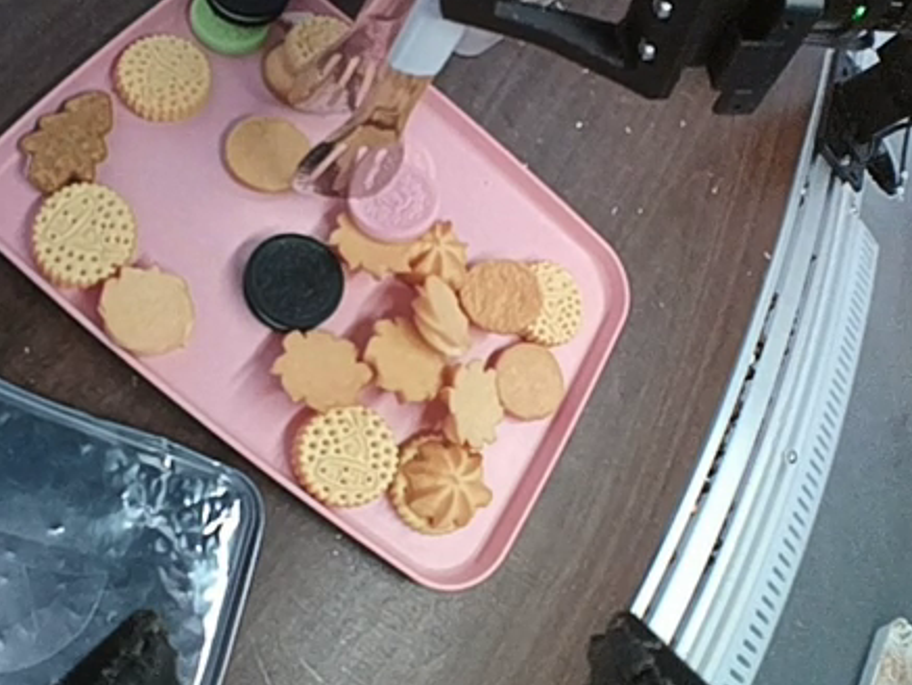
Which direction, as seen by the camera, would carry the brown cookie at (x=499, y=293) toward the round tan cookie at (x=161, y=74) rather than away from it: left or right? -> left
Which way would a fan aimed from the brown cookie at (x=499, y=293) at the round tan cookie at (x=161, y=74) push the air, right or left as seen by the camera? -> left
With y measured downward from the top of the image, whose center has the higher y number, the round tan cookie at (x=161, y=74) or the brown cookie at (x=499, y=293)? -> the brown cookie
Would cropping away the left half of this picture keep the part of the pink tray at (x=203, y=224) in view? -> no
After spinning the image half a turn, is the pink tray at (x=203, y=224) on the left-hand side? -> no
